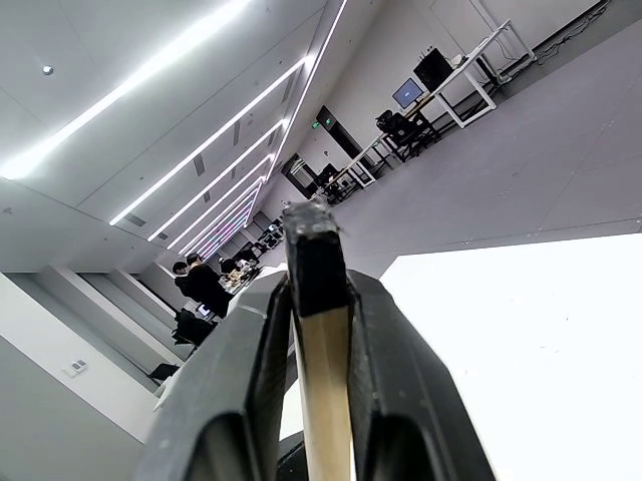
**Question:** Find the difference in distance from the camera, the point at <536, 222> versus the point at <223, 332>. (Unit: meters)
**Answer:** 1.602

**Question:** Find the difference in distance from the camera, the point at <562, 331> versus the point at <590, 402>. (Unit: meters)
**Answer:** 0.070

**Question:** Find the difference in distance from the camera, the point at <486, 356> versus the point at <336, 466>. (Unit: meters)
**Answer:** 0.288

**Question:** How far away does the point at <563, 448> sit from the point where this was shot? (Unit: meters)
**Answer:** 0.254

